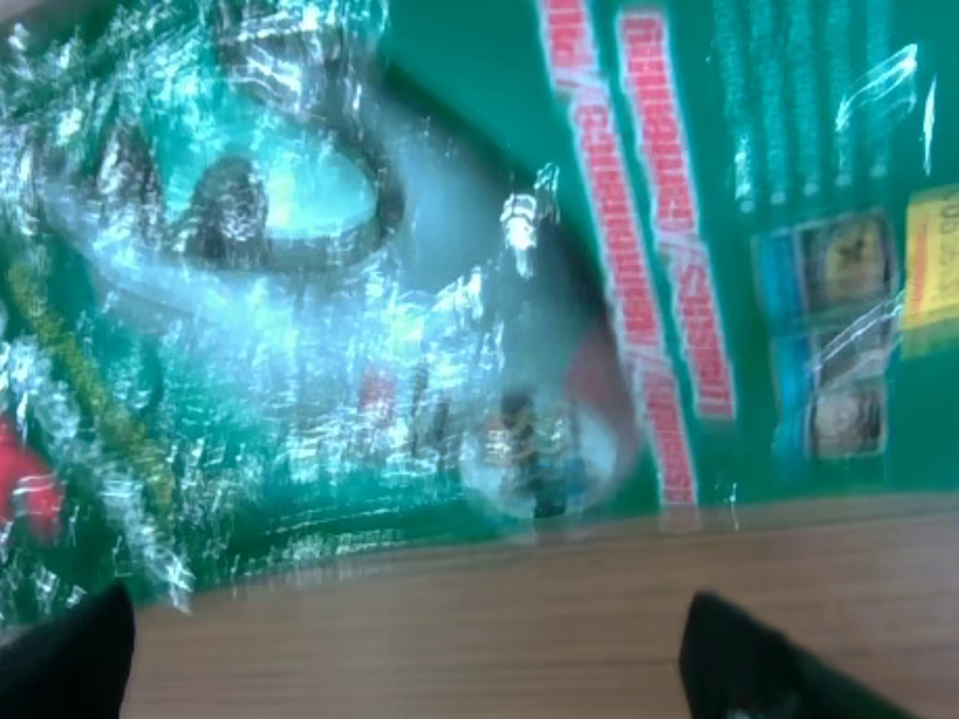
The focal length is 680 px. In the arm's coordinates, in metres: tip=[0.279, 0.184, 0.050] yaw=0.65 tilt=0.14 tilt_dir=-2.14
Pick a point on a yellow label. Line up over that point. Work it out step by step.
Yellow label: at (951, 212)
Spot straight below the gripper: (442, 435)
Error right in the image ~ 0.078 m
Error up in the image ~ 0.050 m
Image right, in the arm's axes = (cos(yaw), sin(yaw)) = (cos(0.65), sin(0.65)) = (0.796, 0.605)
Image up, in the arm's axes = (-sin(yaw), cos(yaw)) = (-0.605, 0.796)
Move = error right * image right + error up * image up = 0.078 * (0.796, 0.605) + 0.050 * (-0.605, 0.796) = (0.032, 0.087) m
Target = tip + move = (0.279, 0.184) + (0.032, 0.087) = (0.311, 0.271) m
Length of the move = sqrt(0.032**2 + 0.087**2) = 0.093 m
Lined up before moving (within 0.02 m)? 0.093 >= 0.02, so no
